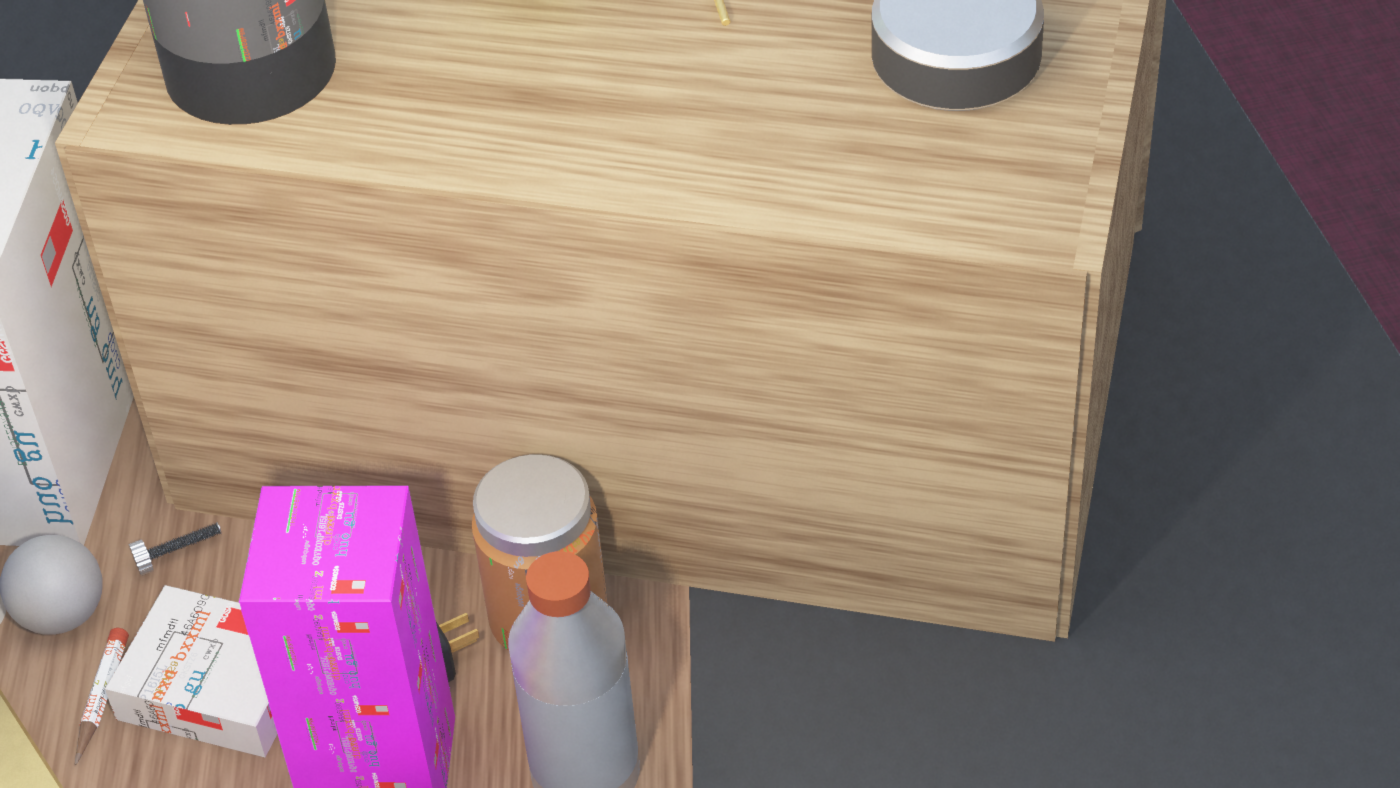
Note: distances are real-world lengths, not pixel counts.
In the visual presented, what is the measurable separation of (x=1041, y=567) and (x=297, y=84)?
457 millimetres

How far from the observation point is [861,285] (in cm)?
122.7

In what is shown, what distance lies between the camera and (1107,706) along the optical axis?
1.364 m

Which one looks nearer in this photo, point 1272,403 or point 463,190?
point 463,190

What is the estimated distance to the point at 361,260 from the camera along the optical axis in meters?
1.295

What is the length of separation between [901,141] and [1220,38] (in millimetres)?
1885

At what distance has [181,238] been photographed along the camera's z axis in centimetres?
131.3

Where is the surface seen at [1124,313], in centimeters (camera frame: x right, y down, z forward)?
(25.7, -4.9, 155.8)

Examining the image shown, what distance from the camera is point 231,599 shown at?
1442 millimetres

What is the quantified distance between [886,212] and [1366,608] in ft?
1.256

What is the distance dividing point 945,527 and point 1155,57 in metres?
0.335

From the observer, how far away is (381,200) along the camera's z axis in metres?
1.259

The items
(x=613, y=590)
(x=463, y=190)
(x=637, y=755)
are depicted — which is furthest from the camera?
(x=613, y=590)

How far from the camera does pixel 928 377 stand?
126.3 cm

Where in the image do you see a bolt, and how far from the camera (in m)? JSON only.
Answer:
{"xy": [158, 550], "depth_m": 1.453}

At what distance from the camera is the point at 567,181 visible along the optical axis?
1250mm

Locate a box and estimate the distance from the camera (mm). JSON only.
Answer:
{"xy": [194, 675], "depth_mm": 1370}

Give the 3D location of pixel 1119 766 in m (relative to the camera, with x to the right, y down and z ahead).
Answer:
(0.218, 0.194, 1.338)

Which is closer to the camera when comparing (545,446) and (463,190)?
(463,190)
